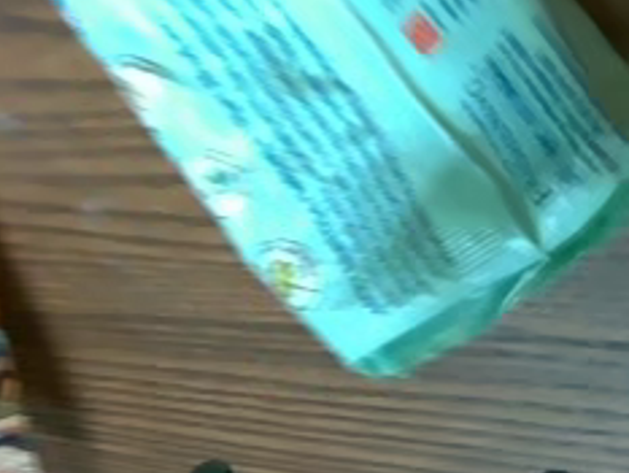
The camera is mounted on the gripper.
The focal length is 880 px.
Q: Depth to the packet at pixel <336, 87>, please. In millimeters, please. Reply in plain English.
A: The camera is separated from the packet at pixel <336, 87> by 132 millimeters.
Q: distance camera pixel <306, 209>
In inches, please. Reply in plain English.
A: Pixel <306, 209> appears at a camera distance of 5.5 inches.
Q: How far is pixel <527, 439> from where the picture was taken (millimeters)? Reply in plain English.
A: The distance between the lens and pixel <527, 439> is 179 millimeters.
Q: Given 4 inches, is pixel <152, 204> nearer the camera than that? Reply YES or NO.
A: NO
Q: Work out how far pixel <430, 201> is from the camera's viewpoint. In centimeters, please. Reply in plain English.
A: Relative to the camera, pixel <430, 201> sits at a depth of 13.0 centimeters.
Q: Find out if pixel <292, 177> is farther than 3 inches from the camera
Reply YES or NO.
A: YES
